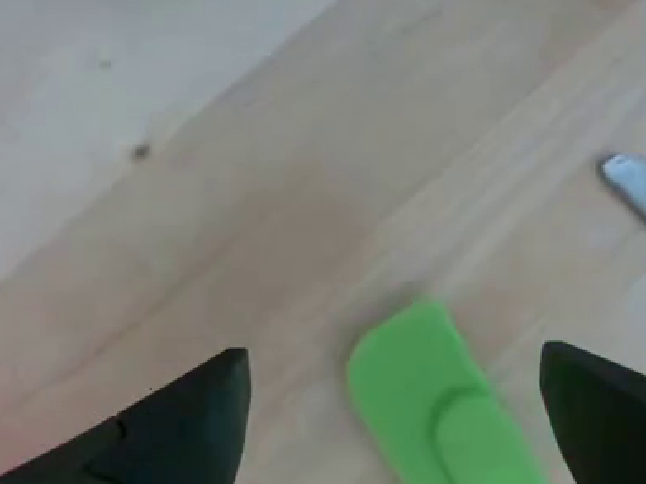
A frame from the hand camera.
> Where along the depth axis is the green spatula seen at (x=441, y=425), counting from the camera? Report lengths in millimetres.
Looks like 128 millimetres.
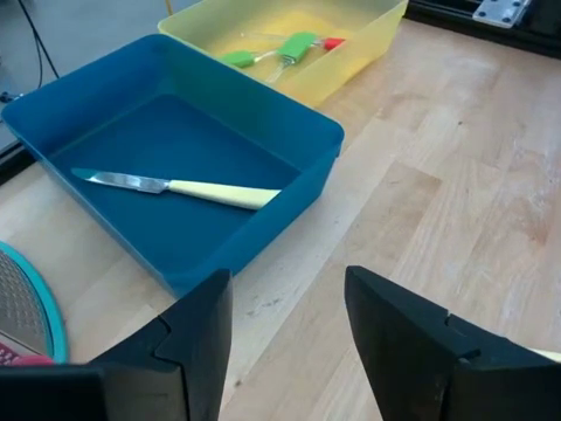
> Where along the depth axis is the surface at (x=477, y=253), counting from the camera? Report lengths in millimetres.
Looks like 317 millimetres.
